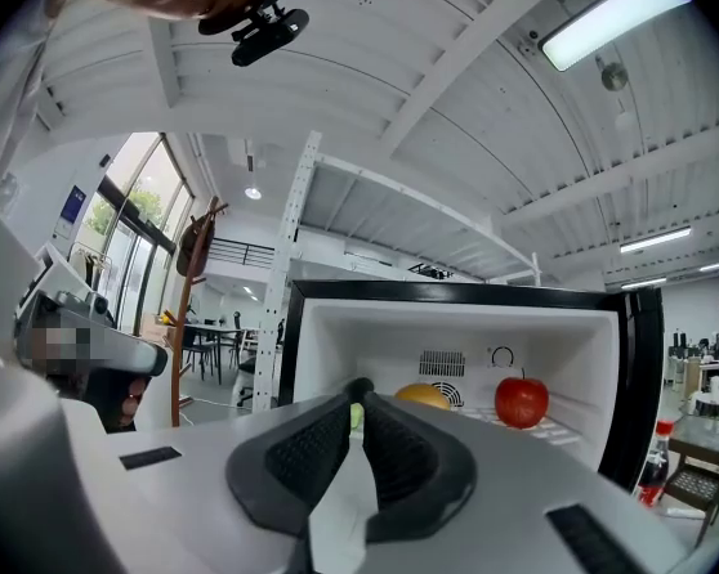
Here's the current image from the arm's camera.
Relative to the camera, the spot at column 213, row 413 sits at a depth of 1.439 metres.
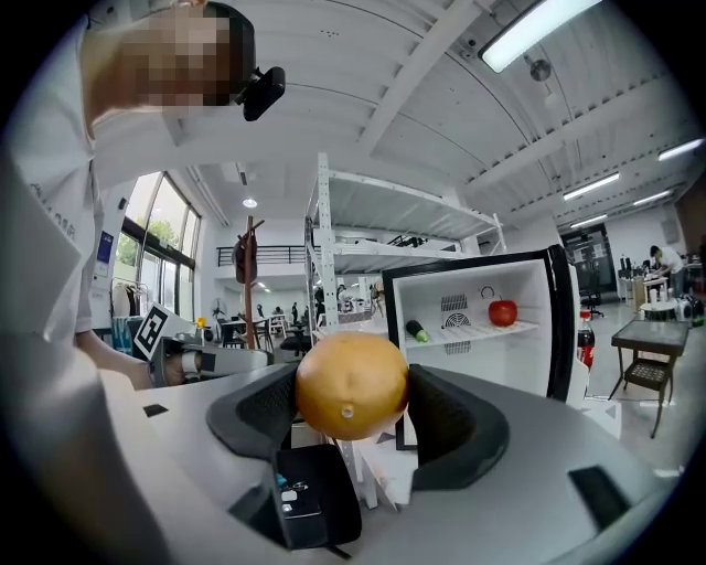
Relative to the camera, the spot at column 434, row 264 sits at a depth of 0.338 metres.
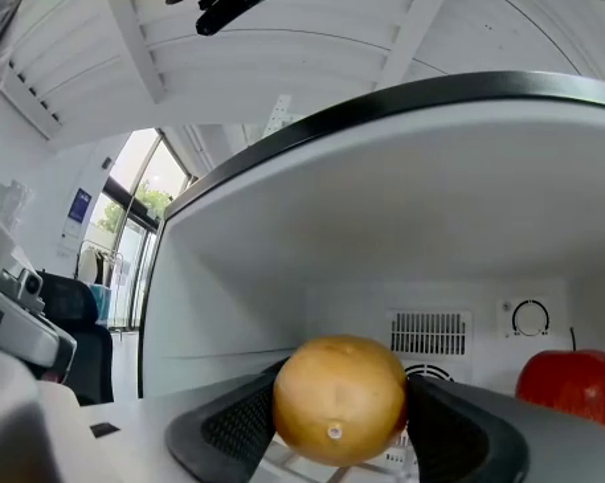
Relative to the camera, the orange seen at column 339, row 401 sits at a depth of 0.055 metres.
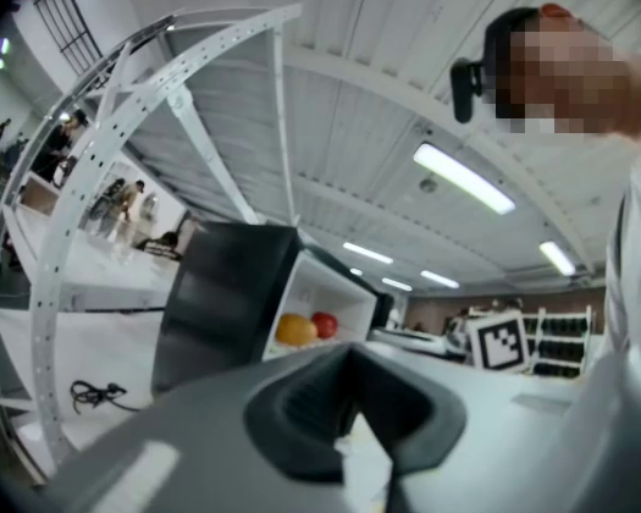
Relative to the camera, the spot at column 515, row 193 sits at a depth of 1.367 metres.
